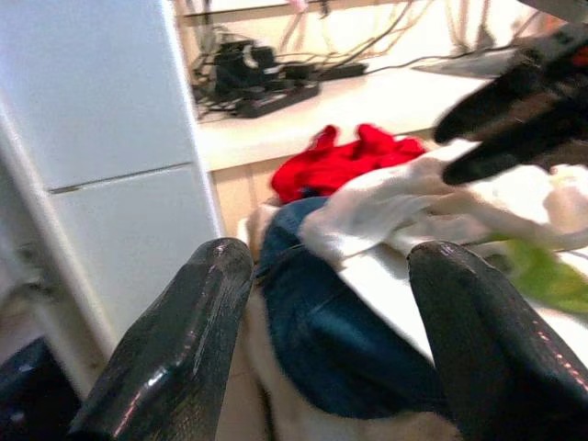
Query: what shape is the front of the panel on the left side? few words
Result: Flat and rectangular
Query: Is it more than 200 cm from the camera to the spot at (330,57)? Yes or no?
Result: No
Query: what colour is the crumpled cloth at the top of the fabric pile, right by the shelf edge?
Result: The cloth is red.
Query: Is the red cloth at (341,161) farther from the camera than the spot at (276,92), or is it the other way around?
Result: The spot at (276,92)
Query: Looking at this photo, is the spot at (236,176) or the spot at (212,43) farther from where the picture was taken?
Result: The spot at (212,43)
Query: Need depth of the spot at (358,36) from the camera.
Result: 106.4 cm
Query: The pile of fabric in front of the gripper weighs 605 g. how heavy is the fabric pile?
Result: The fabric pile weighs 605 g.
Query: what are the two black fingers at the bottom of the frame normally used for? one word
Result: Gripping
